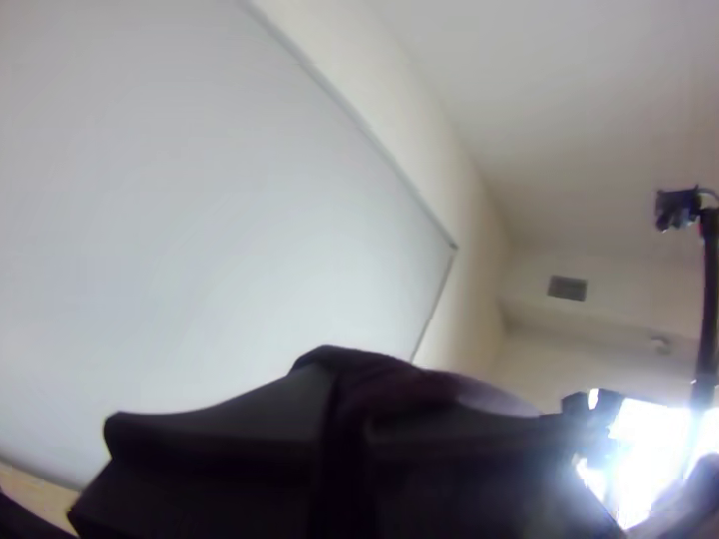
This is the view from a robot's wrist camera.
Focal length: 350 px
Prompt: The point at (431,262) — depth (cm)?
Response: 138.9 cm

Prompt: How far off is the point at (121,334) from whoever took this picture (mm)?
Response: 606 mm

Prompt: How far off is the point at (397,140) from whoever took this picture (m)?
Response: 1.197 m

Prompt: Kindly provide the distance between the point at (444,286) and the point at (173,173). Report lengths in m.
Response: 1.171 m

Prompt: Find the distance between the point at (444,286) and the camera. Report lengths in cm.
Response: 148.4 cm

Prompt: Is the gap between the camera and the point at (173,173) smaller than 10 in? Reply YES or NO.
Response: NO

